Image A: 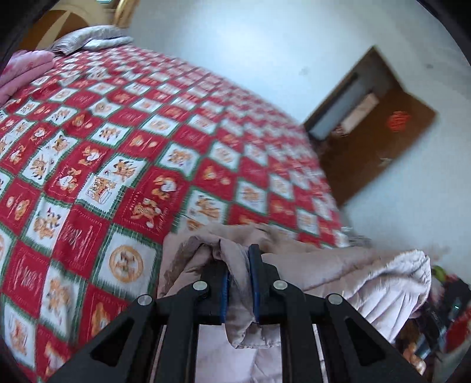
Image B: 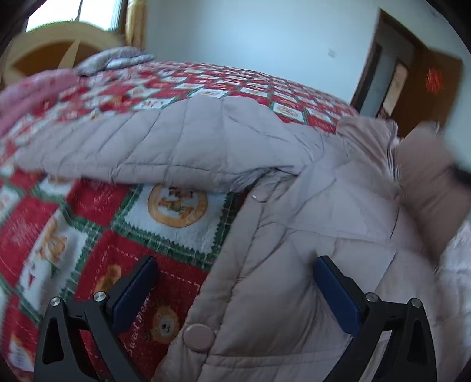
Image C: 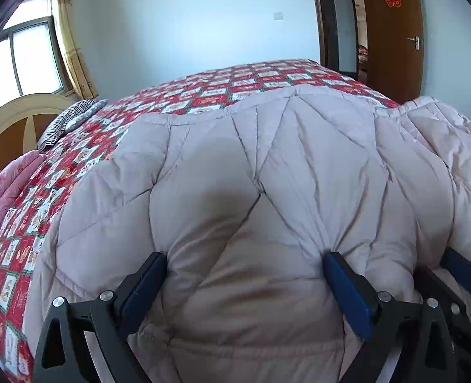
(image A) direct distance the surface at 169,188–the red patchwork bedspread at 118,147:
6 inches
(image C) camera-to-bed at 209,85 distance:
26 inches
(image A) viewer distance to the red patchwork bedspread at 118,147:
12 inches
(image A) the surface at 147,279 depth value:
8 inches
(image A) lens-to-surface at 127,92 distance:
16 inches
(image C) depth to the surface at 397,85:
52 inches
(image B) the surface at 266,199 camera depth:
5 inches
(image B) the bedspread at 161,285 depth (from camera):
4 inches
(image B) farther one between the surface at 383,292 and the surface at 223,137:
the surface at 223,137
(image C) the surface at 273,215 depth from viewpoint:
4 inches
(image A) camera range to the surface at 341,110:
122 inches
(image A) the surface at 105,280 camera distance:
7 inches
